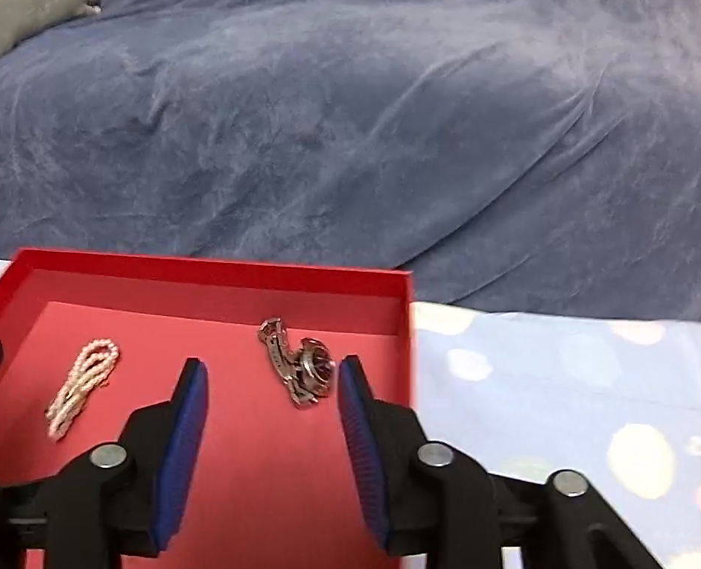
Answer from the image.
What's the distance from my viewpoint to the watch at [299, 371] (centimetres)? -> About 23.1 centimetres.
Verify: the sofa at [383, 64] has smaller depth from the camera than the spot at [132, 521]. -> No.
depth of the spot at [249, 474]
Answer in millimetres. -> About 201 millimetres.
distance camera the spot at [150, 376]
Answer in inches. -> About 9.3 inches.
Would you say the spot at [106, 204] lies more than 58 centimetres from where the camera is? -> Yes.
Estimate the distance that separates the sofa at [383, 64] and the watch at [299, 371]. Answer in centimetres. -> About 53.0 centimetres.
